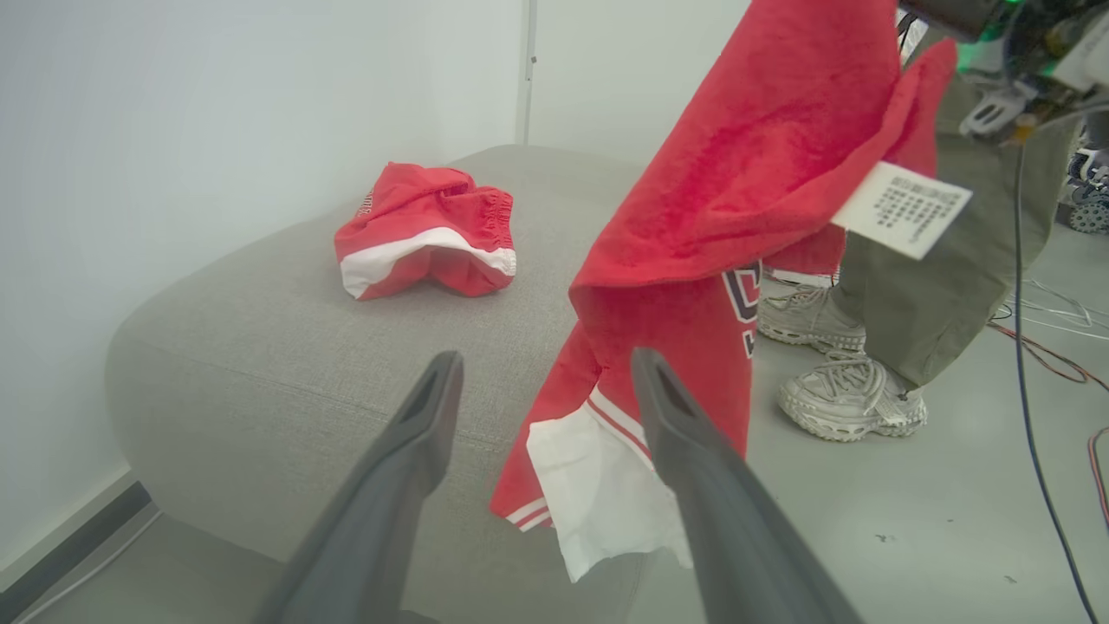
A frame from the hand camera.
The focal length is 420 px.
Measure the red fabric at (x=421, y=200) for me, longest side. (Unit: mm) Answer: 155 millimetres
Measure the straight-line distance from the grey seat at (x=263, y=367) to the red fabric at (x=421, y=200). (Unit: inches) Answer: 7.7 inches
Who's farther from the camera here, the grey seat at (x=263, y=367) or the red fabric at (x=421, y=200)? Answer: the red fabric
